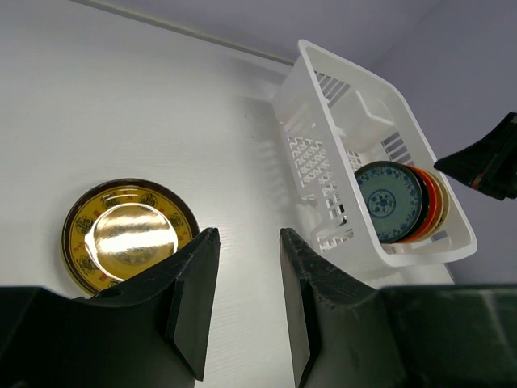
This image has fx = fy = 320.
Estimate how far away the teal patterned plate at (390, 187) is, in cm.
57.3
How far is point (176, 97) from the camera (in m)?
0.528
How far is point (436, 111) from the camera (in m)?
0.806
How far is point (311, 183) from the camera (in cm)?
53.4
